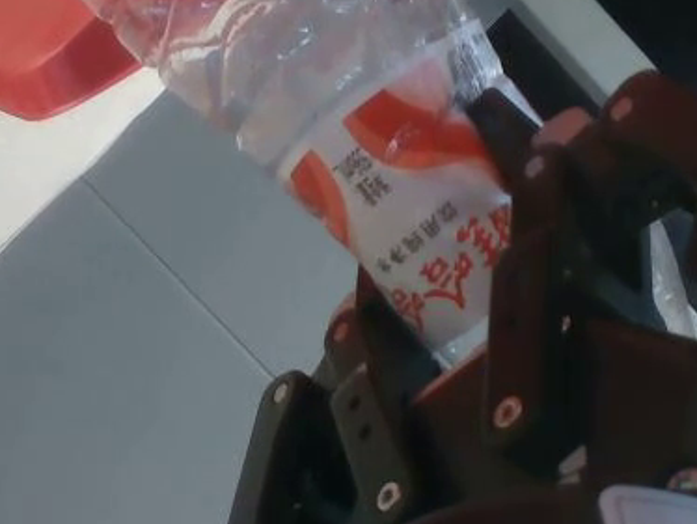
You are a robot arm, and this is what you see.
Check: the point at <13, 340> nearer than 0.6m to camera?
[A] No
[B] Yes

A

Who's closer to the camera, the point at <90, 414> or the point at <68, 56>?
[A] the point at <68, 56>
[B] the point at <90, 414>

A

Range to the point at <271, 288>?
[A] 1.32m
[B] 0.80m

A

From the camera's point of view, which is nearer: the point at <619, 13> or the point at <222, 427>?
[A] the point at <222, 427>
[B] the point at <619, 13>

A

Depth to the point at <668, 30>, please.
[A] 4.85m
[B] 9.56m
[C] 2.46m
[D] 1.25m

C

